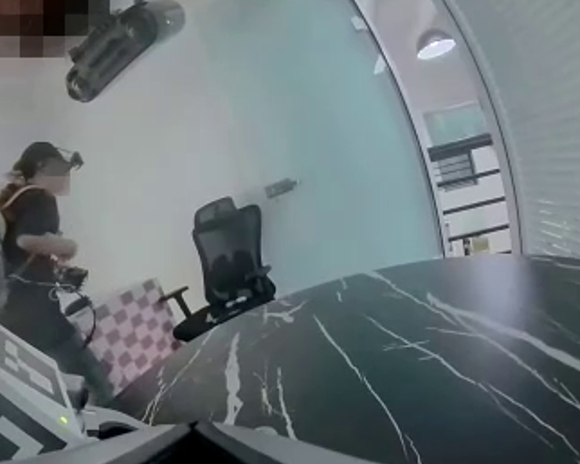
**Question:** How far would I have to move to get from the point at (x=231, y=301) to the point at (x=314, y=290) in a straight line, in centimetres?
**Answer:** Around 120 cm, point to point.

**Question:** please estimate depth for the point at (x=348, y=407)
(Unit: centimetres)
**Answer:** About 23 cm from the camera.

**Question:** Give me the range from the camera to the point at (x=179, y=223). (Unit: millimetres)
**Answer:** Roughly 1941 mm from the viewpoint.

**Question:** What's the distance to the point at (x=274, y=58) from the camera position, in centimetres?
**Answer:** Somewhere near 164 cm.

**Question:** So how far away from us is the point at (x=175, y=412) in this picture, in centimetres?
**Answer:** Looks like 26 cm.

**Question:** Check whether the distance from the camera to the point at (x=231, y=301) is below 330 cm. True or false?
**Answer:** True.

